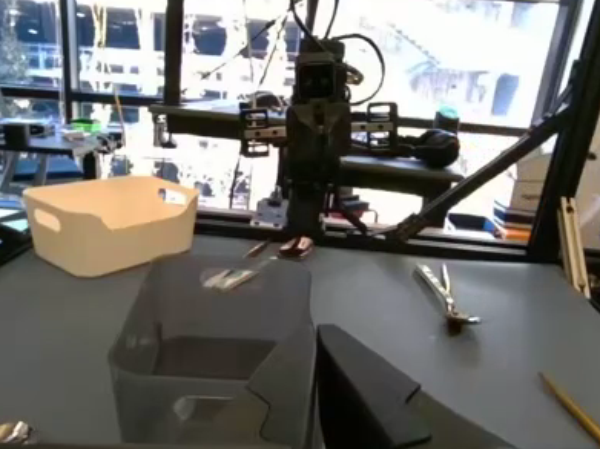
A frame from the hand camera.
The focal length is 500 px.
Query: What is the current distance between the fingertips and the silver spoon at (13,431)?
[A] 287 millimeters [B] 1197 millimeters [C] 586 millimeters [D] 141 millimeters
Result: A
